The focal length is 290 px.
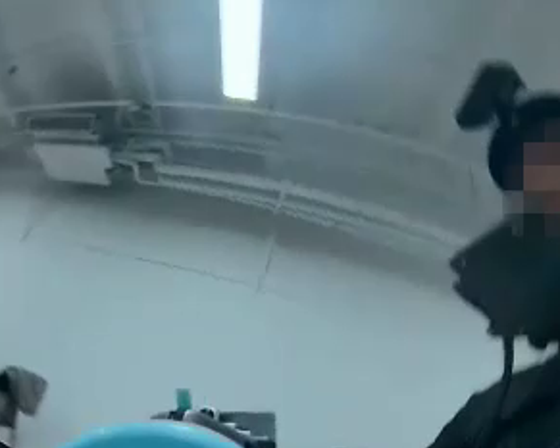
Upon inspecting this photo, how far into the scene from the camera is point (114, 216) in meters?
3.538

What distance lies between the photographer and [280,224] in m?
3.798

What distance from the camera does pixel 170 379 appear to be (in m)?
2.326

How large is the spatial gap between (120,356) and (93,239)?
1.691 meters

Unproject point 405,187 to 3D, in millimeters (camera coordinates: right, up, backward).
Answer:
(1531, 482, -3818)

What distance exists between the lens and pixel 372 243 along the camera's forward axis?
381.9 cm

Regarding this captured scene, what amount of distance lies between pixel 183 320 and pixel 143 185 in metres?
2.220

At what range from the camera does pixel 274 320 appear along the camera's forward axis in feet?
9.645

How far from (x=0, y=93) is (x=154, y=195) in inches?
115.61

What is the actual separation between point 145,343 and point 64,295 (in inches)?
48.85

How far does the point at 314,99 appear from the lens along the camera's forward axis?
3336mm

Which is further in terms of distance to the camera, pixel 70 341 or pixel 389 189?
pixel 389 189

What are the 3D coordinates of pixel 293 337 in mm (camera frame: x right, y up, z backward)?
(179, -1114, -2849)

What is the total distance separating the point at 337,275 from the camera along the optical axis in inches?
134.68

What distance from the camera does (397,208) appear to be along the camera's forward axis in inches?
156.40

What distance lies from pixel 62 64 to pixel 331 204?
3669 mm

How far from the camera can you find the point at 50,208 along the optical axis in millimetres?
3503

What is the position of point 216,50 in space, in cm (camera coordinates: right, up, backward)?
(-53.7, 183.7, -300.3)

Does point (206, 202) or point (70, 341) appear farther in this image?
point (206, 202)

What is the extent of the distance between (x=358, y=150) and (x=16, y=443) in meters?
4.957
